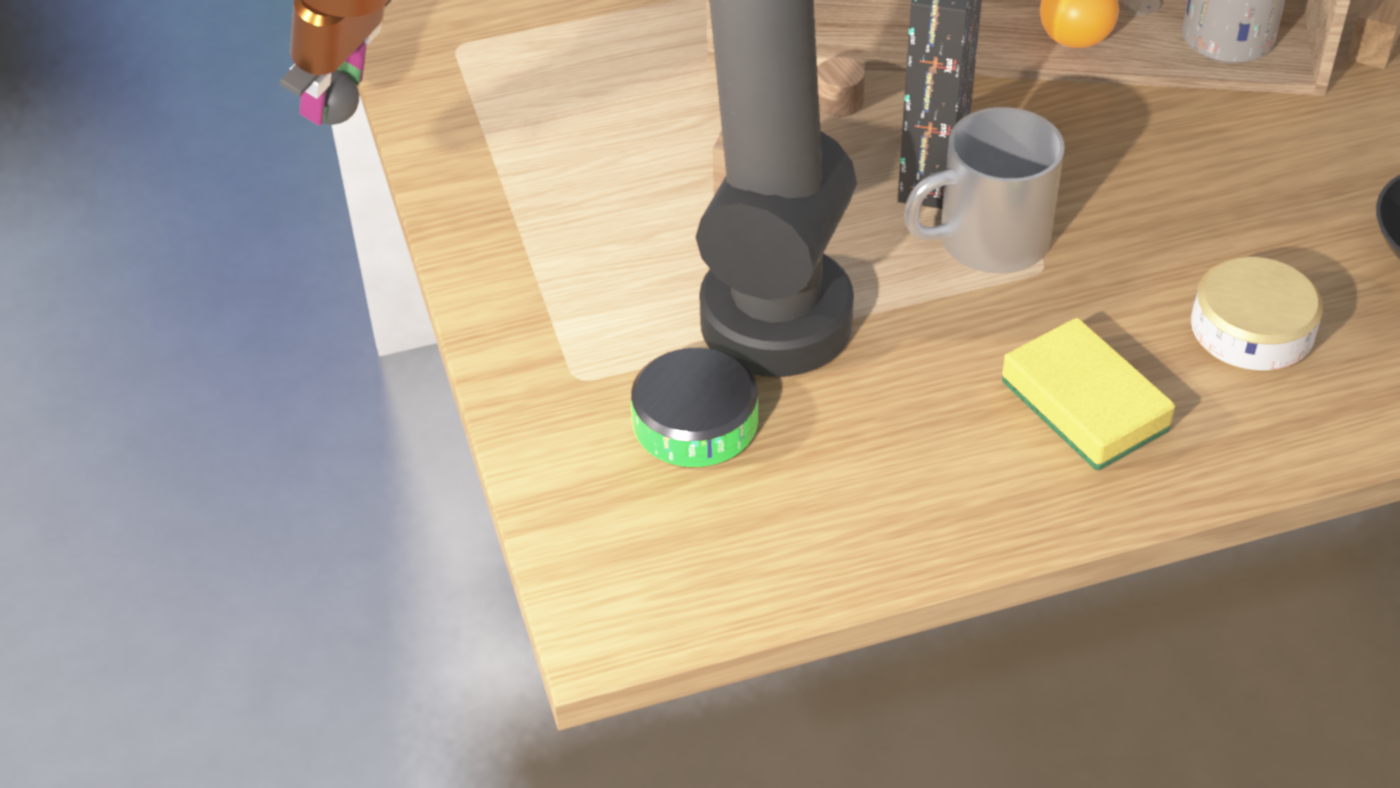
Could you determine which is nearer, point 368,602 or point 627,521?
point 627,521

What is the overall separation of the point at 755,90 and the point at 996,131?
0.945ft

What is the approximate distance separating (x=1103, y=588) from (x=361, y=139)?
35.02 inches

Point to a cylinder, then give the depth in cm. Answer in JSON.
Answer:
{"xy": [841, 86], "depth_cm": 155.3}

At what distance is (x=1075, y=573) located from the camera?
1.278 m

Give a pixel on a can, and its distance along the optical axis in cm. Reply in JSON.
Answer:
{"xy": [694, 407], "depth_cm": 132.1}

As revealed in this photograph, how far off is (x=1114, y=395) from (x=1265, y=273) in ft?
0.524

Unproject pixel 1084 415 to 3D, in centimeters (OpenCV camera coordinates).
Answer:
(25.4, 1.4, 131.9)

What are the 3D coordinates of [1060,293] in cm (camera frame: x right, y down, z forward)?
(25.9, -7.2, 143.6)

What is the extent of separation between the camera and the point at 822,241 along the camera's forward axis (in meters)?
1.310

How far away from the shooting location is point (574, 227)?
1494 millimetres

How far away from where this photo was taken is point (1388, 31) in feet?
5.173

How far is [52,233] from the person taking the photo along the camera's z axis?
8.006ft

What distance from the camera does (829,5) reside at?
65.33 inches

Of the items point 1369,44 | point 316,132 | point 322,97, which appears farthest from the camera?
point 316,132

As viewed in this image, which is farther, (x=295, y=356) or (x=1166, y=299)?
(x=295, y=356)

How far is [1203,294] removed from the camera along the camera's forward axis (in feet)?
4.539

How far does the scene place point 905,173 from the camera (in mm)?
1482

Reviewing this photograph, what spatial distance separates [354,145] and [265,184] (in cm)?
46.8
